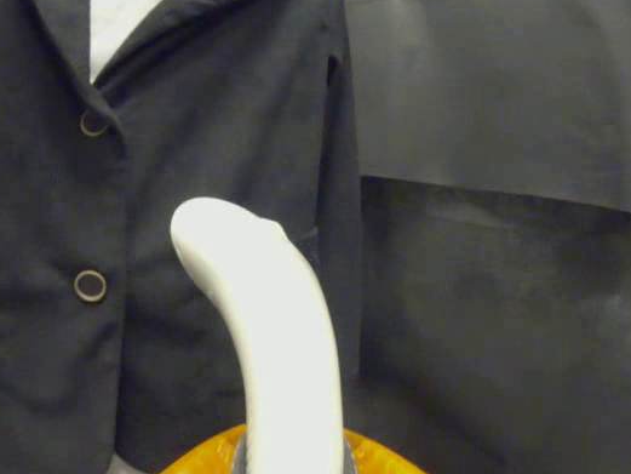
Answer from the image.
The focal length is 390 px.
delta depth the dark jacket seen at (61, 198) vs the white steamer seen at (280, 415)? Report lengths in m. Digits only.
0.097
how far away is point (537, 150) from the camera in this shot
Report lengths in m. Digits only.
0.380
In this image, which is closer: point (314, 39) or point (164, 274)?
point (164, 274)
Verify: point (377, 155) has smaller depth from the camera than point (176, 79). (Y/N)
N
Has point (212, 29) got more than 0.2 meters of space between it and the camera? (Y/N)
Y
